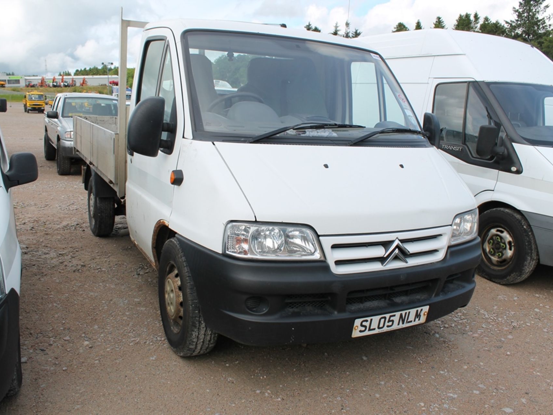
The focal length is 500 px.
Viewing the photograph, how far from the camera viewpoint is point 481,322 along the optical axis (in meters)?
4.21

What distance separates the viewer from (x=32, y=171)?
3247 mm

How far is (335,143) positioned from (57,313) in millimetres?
2601

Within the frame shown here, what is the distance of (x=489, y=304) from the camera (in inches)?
181

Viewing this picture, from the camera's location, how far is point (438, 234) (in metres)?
3.07

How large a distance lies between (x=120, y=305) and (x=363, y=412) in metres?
2.30

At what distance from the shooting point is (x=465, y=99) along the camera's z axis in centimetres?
552

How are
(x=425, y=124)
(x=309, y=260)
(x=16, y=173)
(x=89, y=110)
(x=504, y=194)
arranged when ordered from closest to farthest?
1. (x=309, y=260)
2. (x=16, y=173)
3. (x=425, y=124)
4. (x=504, y=194)
5. (x=89, y=110)

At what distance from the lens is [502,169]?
5.09 meters

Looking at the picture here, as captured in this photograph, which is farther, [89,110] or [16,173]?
[89,110]

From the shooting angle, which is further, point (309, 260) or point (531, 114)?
point (531, 114)

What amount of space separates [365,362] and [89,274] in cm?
289

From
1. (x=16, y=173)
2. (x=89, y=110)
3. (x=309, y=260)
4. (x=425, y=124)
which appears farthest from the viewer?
(x=89, y=110)

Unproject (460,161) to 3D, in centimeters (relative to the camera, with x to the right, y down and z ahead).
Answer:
(204, -51, 556)

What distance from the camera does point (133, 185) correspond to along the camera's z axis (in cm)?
427

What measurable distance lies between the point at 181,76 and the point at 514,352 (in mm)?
3127

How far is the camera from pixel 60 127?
10.7 m

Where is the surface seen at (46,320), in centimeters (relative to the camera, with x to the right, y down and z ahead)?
(-179, 88, 386)

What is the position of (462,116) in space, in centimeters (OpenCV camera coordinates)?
(206, -101, 557)

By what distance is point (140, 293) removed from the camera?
4.49 meters

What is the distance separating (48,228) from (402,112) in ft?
15.8

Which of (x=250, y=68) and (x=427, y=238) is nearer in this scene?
(x=427, y=238)

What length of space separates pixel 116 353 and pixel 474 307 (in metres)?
3.09
